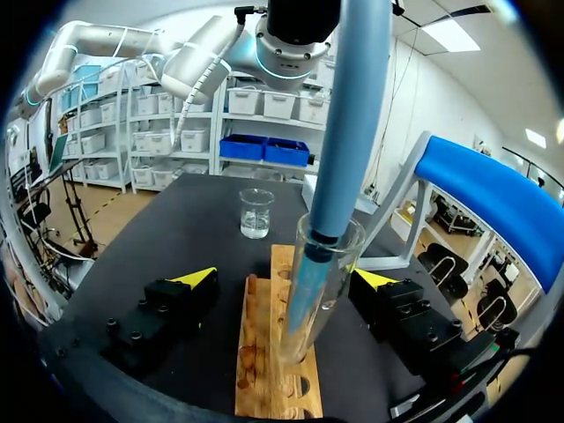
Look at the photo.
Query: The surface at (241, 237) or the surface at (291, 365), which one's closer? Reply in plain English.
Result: The surface at (291, 365) is nearer the lens.
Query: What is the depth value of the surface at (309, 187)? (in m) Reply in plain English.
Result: Roughly 0.497 meters from the viewpoint.
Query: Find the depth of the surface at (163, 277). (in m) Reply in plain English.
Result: 0.234 meters or so.
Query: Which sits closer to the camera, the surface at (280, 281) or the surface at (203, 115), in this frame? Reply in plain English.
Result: The surface at (280, 281) is closer.
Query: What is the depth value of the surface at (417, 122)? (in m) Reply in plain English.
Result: 2.035 meters from the camera.
